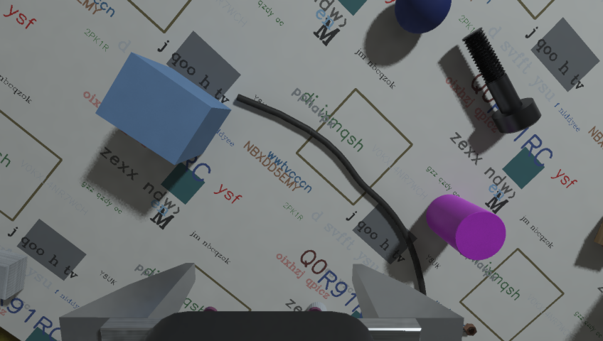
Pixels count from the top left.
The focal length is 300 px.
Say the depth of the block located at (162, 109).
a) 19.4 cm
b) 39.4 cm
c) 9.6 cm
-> a
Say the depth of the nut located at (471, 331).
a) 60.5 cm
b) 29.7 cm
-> b
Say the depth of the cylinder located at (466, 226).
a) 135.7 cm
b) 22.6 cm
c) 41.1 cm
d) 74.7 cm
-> b
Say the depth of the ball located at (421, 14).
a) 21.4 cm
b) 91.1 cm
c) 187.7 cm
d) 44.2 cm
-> a
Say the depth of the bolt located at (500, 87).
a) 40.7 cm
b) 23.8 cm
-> b
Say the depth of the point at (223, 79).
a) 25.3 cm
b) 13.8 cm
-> a
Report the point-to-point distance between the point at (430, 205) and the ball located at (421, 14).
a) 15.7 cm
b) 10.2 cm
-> a
